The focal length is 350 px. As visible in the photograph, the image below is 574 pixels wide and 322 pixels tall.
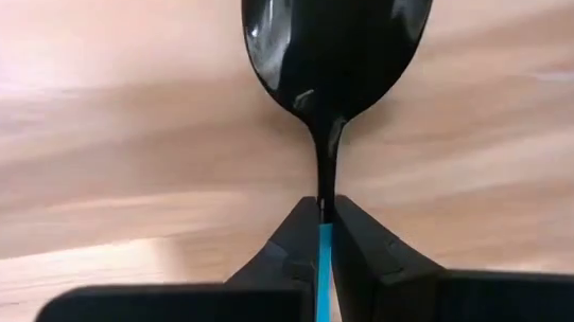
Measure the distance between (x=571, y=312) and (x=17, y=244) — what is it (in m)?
0.156

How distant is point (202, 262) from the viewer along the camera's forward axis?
0.126 metres

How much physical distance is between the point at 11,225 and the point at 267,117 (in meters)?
0.100

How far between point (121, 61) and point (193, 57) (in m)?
0.021

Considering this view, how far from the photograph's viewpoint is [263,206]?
0.380 ft

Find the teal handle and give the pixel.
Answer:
(324,267)

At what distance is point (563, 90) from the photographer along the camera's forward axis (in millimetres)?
98

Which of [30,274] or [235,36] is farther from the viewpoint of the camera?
[30,274]

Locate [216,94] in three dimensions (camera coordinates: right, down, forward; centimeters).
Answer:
(-2.1, -2.0, 10.1)

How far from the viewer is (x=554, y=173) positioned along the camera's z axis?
108 millimetres

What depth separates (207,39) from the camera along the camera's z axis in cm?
9.5

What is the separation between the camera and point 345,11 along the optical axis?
0.083 meters

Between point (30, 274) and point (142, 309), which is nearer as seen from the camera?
point (142, 309)

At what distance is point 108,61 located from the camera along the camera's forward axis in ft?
0.321

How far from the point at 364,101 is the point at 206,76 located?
0.045 m

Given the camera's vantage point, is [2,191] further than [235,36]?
Yes

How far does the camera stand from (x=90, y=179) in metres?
0.113

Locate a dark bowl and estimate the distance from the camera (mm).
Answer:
[337,33], 85 mm

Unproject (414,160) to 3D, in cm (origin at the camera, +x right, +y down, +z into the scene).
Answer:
(4.0, 0.0, 10.8)
